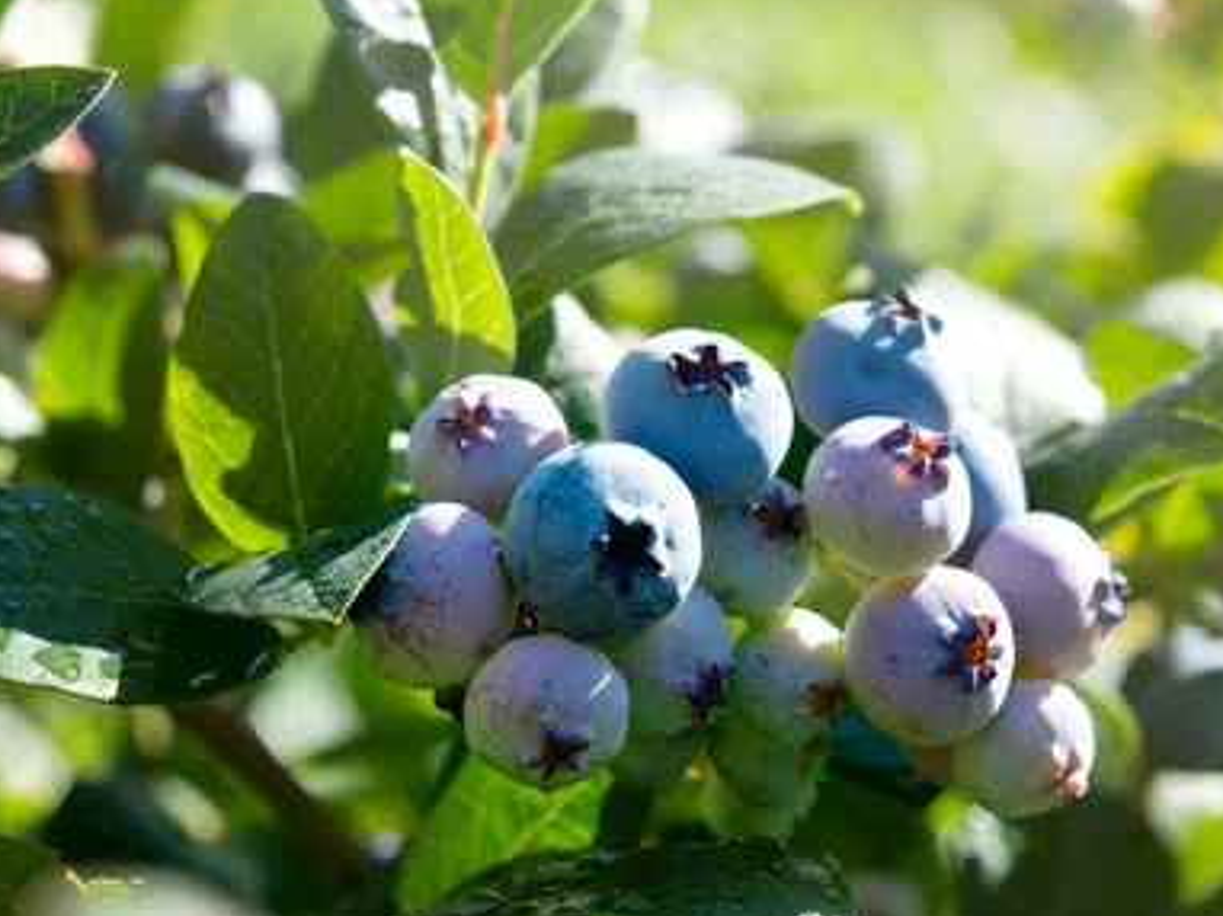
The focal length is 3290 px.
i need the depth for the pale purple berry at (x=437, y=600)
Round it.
roughly 24 centimetres
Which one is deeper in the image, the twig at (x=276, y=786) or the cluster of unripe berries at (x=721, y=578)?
the twig
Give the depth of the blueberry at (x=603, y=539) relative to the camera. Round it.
roughly 24 centimetres
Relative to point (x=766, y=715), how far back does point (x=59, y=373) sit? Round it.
roughly 8 centimetres
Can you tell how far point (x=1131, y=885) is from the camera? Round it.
roughly 34 centimetres
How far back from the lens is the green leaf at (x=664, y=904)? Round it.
roughly 24 centimetres
